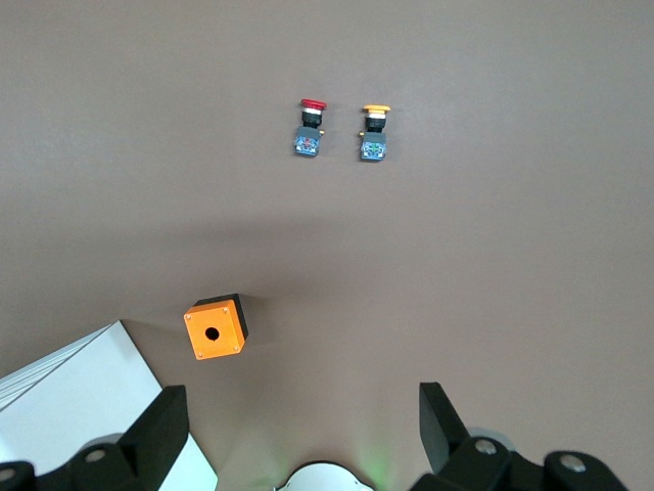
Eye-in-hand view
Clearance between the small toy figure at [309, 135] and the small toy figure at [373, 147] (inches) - 2.1in
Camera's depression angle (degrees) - 78 deg
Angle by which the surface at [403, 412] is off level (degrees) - 0 deg
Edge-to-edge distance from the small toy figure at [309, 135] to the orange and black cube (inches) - 9.5in
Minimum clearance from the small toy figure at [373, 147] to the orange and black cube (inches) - 11.5in
